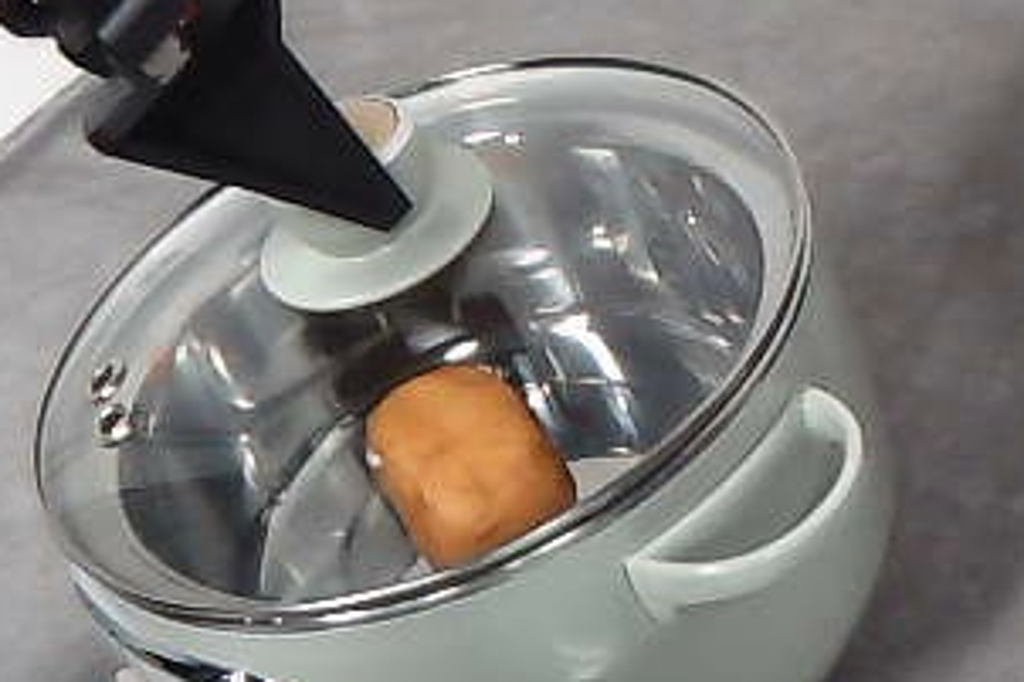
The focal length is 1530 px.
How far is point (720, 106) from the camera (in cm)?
47.8
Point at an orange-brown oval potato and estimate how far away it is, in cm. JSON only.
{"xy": [473, 476], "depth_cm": 46.0}
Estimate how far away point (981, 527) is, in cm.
51.5
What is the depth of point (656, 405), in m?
0.543
